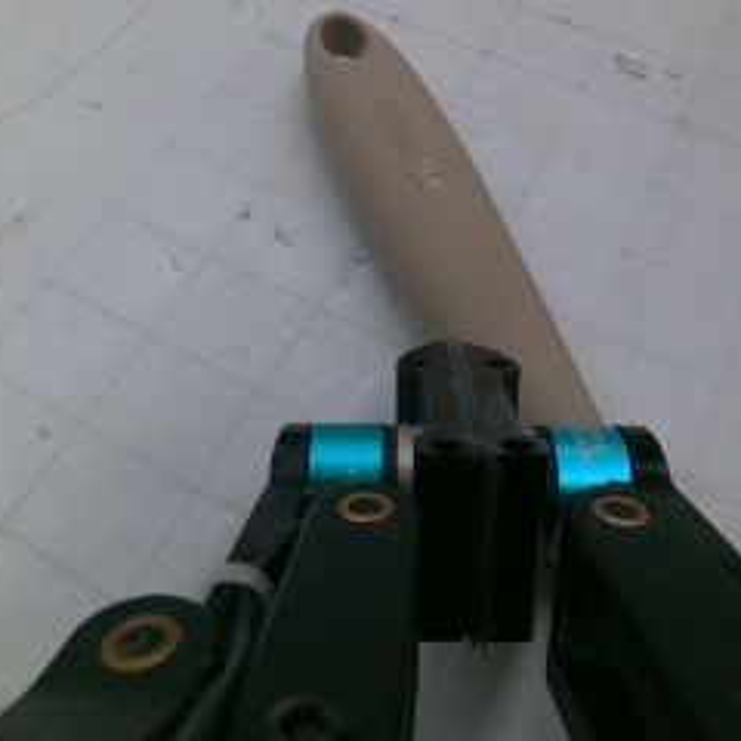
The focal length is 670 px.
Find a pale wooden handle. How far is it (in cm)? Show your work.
Position in the image: (427, 214)
Opposite edges: (384, 257), (492, 203)
Size in the image = √((492 − 384)² + (257 − 203)²) = 121 px
Actual size ≈ 1.9 cm
Depth = focal length × actual size / size in the image = 670 × 1.9 / 121 = 10.5 cm
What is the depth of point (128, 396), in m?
0.114
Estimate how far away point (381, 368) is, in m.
0.117
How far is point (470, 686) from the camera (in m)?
0.095
